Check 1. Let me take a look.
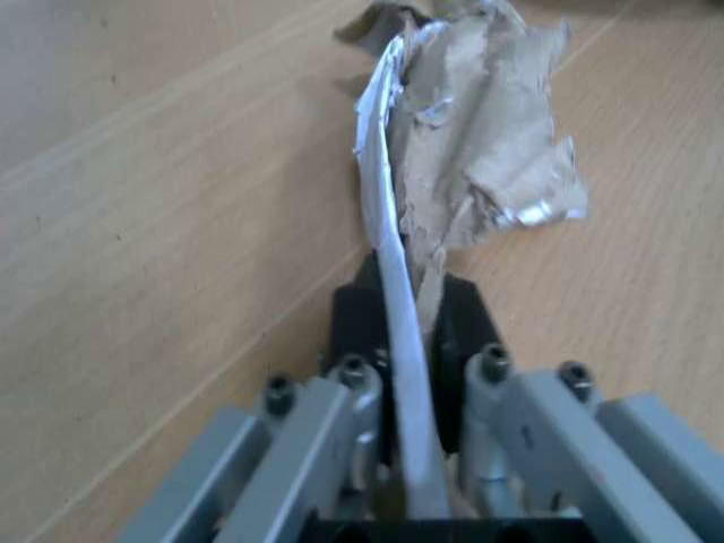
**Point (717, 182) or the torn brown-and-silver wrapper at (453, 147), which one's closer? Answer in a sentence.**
The torn brown-and-silver wrapper at (453, 147) and point (717, 182) differ in depth, and the closer of them is the torn brown-and-silver wrapper at (453, 147).

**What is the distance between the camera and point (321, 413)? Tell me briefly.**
The camera's distance to point (321, 413) comes out to 7.6 cm.

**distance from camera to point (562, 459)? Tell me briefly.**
The camera sees point (562, 459) at a depth of 6.7 cm.

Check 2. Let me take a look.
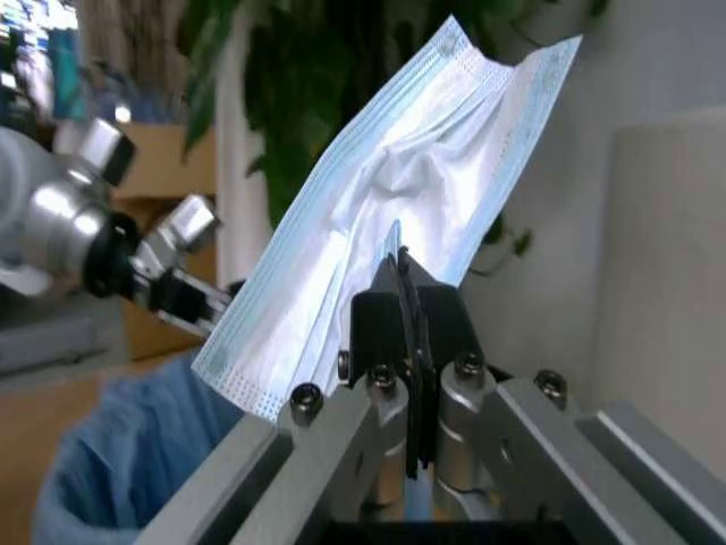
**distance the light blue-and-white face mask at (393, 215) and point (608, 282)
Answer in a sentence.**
The straight-line distance between the light blue-and-white face mask at (393, 215) and point (608, 282) is 29.2 cm.

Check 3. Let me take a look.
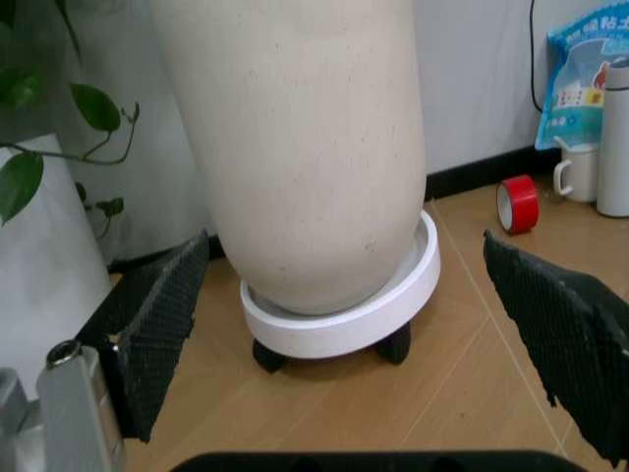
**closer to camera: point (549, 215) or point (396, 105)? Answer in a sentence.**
Looking at point (549, 215) and point (396, 105), what sits nearer the lens is point (396, 105).

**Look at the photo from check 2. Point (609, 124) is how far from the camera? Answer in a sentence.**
Seen from the camera, point (609, 124) lies at a depth of 75.2 cm.

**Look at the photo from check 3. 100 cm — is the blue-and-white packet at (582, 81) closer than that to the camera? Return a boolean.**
true

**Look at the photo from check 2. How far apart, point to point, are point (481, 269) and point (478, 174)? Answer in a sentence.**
Point (478, 174) lies at a distance from point (481, 269) of about 90.5 cm.

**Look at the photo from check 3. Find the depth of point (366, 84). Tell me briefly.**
The z-distance from the camera to point (366, 84) is 39.5 cm.

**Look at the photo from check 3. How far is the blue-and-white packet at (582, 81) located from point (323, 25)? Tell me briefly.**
Straight-line distance, the blue-and-white packet at (582, 81) to point (323, 25): 68.4 cm.

